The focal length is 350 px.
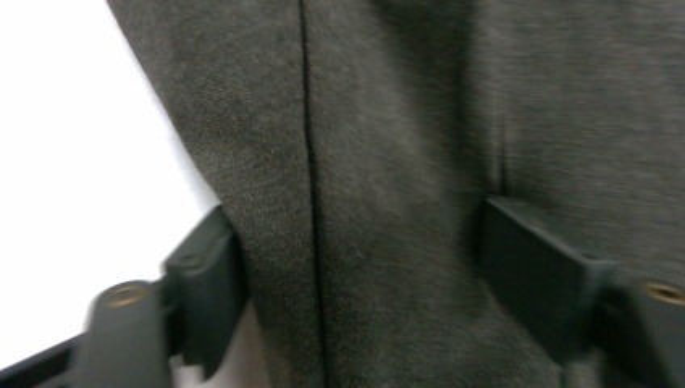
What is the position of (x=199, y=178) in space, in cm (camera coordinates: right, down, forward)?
(-4.1, -0.4, 10.0)

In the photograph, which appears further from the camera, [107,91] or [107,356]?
[107,91]

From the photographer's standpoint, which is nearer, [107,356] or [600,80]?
[107,356]

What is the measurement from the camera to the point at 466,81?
0.10m

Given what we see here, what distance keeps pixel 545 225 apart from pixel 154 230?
11.0 cm

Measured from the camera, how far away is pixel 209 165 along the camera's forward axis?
9.0cm

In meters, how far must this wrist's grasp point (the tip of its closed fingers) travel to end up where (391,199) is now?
0.02

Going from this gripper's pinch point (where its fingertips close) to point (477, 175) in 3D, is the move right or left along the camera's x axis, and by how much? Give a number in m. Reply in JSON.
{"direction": "right", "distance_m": 0.027}

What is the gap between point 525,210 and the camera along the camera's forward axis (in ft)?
0.29

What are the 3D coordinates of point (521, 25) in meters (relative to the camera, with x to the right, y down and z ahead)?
(0.048, -0.046, 0.094)

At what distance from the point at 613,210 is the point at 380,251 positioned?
0.06 metres

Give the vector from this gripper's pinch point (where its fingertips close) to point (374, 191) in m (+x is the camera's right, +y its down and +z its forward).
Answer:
(-0.001, -0.008, -0.022)

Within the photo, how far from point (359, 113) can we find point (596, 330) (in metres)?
0.07

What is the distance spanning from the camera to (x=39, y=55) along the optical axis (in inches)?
4.20

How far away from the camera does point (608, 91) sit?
0.09m

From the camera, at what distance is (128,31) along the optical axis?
0.10 metres

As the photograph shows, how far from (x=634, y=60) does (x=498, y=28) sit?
3.8 centimetres

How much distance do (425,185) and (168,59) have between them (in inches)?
2.98

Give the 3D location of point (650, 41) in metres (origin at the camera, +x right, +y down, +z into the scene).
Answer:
(0.084, -0.042, 0.095)

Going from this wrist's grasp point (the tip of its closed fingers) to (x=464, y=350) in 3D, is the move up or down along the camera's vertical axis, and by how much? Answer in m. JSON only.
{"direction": "down", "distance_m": 0.037}

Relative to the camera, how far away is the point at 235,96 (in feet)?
0.29

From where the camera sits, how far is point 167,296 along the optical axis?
2.66 inches

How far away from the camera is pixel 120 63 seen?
94 millimetres

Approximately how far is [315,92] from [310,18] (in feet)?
0.06

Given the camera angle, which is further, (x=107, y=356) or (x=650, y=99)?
(x=650, y=99)
